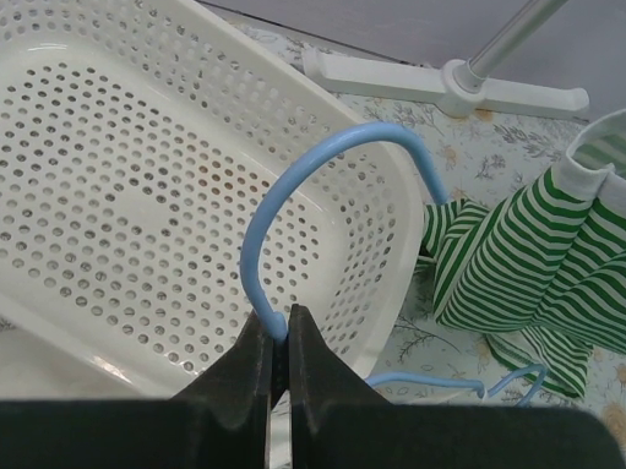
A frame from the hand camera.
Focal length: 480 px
[INFO] shallower of pixel (x=178, y=347) and pixel (x=452, y=163): pixel (x=178, y=347)
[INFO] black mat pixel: not in the image
[INFO] farther target (pixel (x=17, y=284), the perforated basket located at (x=79, y=153)): the perforated basket located at (x=79, y=153)
